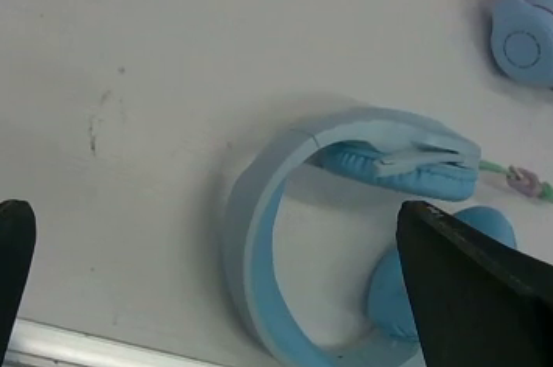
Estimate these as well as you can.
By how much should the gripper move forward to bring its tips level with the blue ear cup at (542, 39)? approximately 29.5 centimetres
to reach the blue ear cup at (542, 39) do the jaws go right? yes
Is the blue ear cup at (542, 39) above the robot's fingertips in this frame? yes
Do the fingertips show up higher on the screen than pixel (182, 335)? yes
